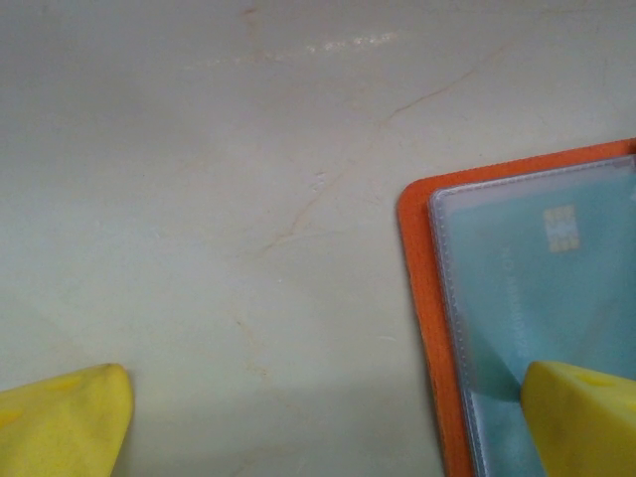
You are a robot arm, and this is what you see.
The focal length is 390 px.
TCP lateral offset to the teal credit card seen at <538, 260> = Right 0.054 m.
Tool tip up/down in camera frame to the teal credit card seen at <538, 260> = Up.
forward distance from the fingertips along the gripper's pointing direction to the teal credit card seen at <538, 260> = 0.017 m.
